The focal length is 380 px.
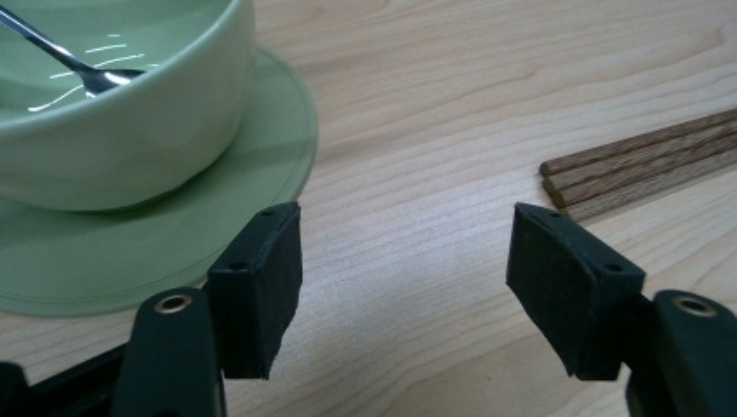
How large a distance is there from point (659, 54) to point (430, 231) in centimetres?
18.7

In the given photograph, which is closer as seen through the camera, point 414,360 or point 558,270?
point 558,270

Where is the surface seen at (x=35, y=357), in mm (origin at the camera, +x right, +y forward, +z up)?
(-108, 121, -48)

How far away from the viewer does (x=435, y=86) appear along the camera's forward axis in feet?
0.647

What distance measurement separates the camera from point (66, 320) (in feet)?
0.418

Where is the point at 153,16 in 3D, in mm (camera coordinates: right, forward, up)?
(-94, 164, 85)

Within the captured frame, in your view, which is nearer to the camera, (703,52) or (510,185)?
(510,185)

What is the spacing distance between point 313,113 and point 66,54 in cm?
9.6

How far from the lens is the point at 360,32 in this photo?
0.726ft

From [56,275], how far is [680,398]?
174 mm

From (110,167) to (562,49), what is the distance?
0.757ft

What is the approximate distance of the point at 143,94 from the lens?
92 millimetres

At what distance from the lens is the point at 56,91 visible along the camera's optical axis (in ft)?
0.520

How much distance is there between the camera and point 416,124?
0.597ft

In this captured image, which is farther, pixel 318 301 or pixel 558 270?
pixel 318 301

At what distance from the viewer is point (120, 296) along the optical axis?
5.12 inches

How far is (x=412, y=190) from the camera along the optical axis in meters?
0.161

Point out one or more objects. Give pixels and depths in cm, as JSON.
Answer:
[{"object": "matching green plate", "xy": [131, 252], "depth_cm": 13.9}, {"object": "metal spoon", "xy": [59, 56], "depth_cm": 14.0}, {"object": "pale green bowl", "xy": [131, 131], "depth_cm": 10.0}]
